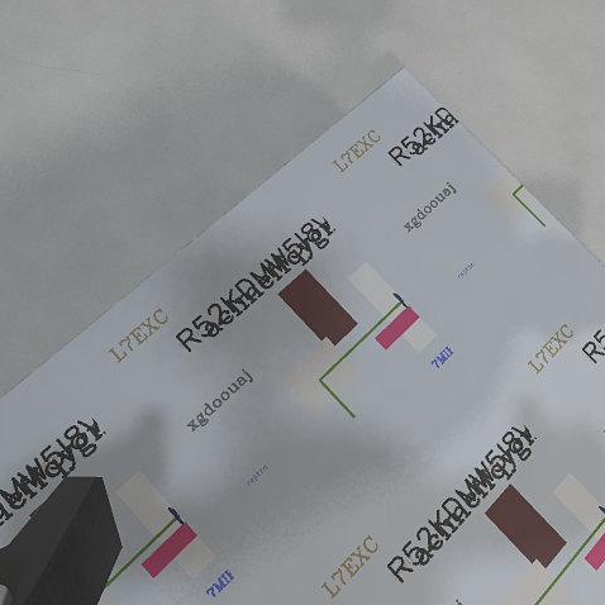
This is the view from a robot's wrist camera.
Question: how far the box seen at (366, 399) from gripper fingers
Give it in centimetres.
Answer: 5.7

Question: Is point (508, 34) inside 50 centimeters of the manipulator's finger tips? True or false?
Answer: true

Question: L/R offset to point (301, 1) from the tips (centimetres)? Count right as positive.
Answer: -2.5

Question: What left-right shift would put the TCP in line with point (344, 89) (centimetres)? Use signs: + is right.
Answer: -0.7

